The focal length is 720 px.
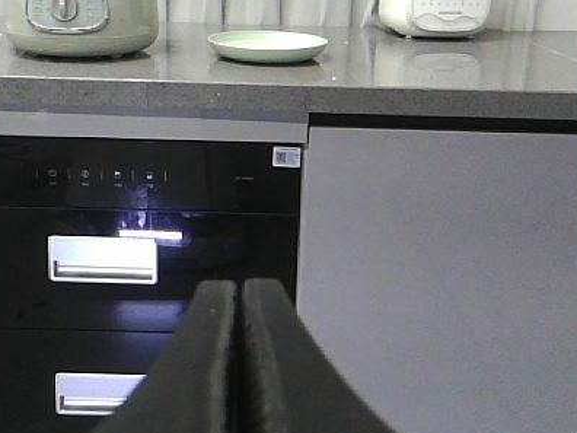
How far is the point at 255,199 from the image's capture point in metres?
1.103

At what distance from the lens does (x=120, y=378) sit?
1159 mm

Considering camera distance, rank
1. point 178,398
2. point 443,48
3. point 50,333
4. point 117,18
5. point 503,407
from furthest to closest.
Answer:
point 443,48
point 503,407
point 50,333
point 117,18
point 178,398

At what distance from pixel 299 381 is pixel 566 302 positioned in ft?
3.883

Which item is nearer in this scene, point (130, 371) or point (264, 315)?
point (264, 315)

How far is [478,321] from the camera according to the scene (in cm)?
118.4

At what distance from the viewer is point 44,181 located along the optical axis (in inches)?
40.39

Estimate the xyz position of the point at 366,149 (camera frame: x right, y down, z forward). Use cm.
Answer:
(11.4, -9.8, 106.0)

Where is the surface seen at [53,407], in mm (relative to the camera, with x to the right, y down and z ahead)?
(-378, 306, 1176)

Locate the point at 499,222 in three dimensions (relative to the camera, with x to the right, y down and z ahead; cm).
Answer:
(31.5, 0.7, 111.8)

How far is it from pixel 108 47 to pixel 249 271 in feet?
1.345

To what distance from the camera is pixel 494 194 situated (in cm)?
109.7

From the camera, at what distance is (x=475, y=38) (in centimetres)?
150.0

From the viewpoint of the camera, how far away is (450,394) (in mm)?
1240

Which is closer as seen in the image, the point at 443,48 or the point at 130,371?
the point at 130,371

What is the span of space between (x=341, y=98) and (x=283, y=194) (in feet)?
0.581

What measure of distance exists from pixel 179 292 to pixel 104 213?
0.630ft

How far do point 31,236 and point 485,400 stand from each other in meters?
0.775

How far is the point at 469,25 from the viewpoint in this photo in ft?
4.672

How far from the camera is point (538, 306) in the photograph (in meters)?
1.182

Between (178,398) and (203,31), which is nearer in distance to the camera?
(178,398)

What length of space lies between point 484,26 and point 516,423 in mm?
754

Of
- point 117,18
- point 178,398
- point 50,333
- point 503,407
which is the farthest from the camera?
point 503,407
